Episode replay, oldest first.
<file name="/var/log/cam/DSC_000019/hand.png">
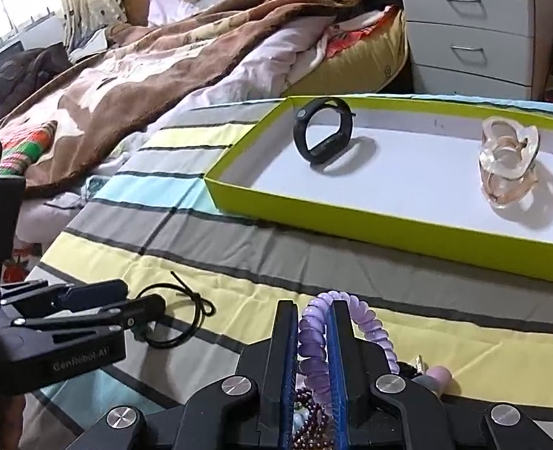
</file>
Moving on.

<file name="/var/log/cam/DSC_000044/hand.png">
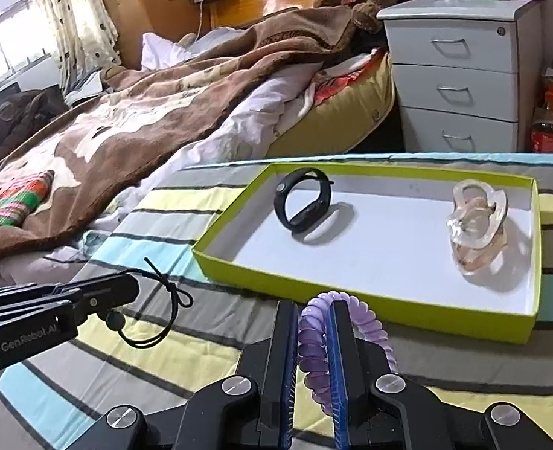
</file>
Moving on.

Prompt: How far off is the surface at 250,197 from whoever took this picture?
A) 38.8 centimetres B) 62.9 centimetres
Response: A

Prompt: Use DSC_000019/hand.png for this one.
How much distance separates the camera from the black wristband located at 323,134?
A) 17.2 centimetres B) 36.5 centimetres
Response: B

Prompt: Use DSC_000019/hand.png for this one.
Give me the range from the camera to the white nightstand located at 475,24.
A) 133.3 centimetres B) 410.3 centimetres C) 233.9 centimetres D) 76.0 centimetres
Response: D

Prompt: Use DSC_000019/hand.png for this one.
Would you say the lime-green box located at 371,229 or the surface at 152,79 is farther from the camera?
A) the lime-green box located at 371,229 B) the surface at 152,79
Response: B

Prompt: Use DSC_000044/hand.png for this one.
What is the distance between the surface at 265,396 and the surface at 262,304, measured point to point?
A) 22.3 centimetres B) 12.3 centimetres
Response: A

